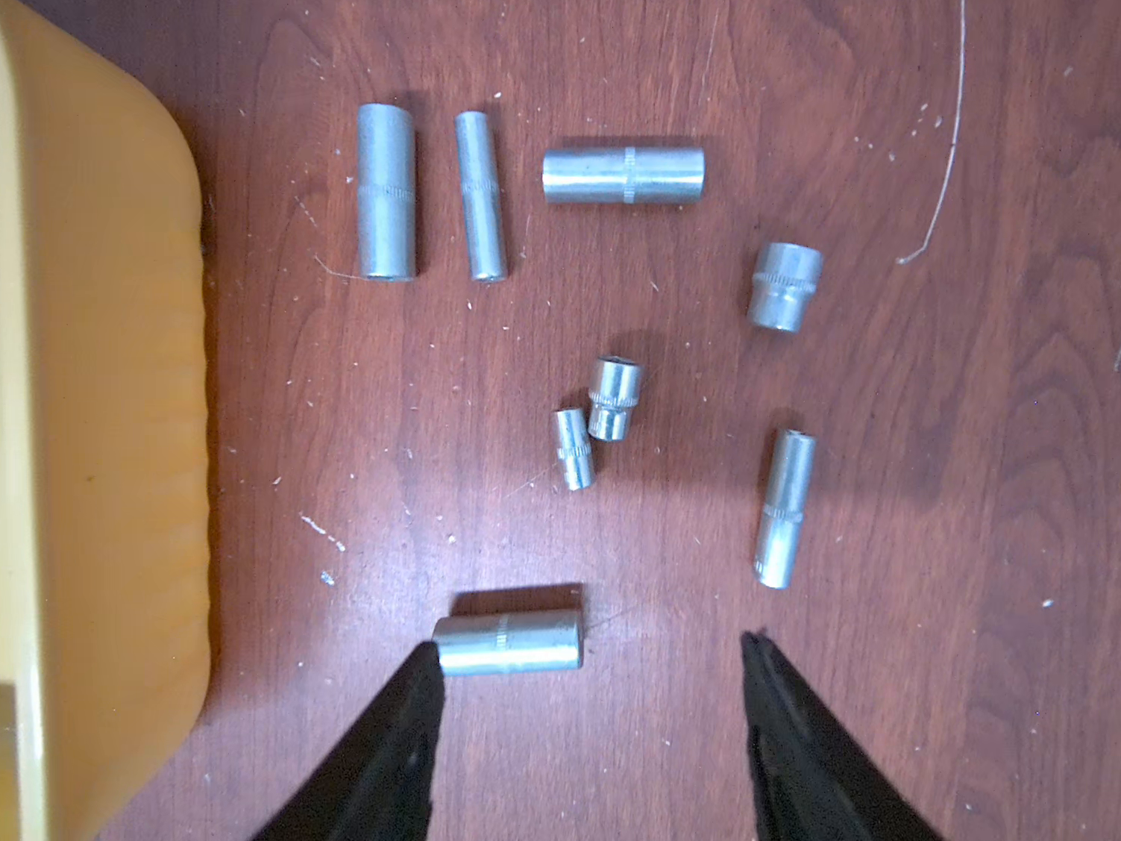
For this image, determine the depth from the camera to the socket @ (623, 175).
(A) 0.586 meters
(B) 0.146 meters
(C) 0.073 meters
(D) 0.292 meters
(B)
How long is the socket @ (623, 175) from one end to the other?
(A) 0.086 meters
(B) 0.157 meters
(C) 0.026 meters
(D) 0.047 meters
(D)
